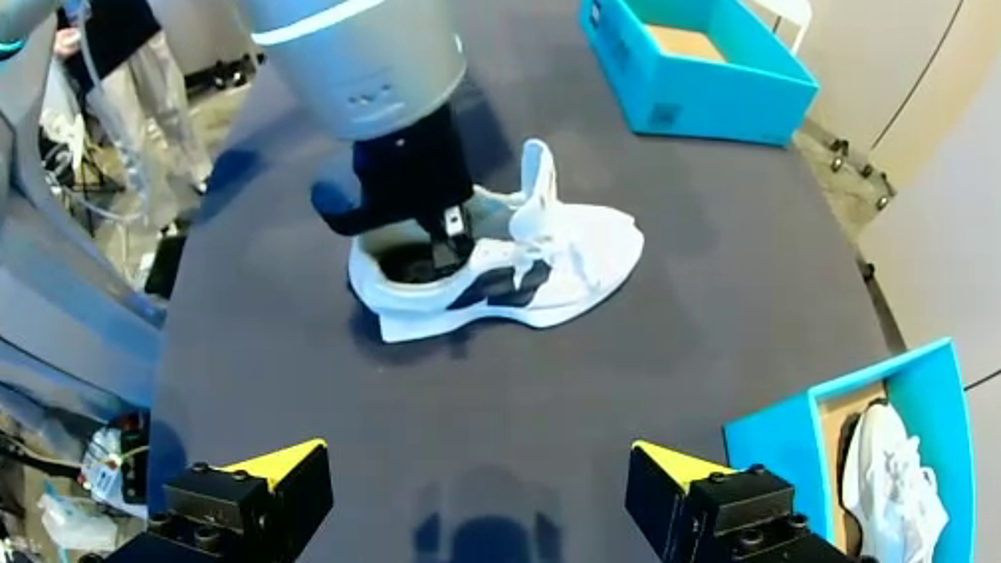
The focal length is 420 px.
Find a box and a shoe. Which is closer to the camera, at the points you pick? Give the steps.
Box: at (694, 66), depth ~ 42.0 cm
Shoe: at (548, 260), depth ~ 36.8 cm
Compare the depths: 36.8 < 42.0
Answer: shoe
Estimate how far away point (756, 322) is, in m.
0.411
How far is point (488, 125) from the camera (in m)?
0.546
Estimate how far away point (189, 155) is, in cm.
137.2
